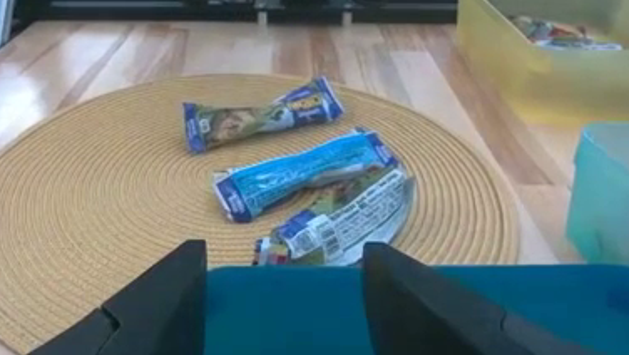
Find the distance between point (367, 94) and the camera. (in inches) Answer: 20.4 inches.
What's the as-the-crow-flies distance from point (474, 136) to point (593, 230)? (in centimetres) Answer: 14.8 centimetres.
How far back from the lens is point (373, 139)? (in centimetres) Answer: 40.6 centimetres.
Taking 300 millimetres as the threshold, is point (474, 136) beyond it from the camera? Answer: Yes.
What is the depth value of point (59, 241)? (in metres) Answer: 0.308 metres.
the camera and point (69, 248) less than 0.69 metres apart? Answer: Yes.
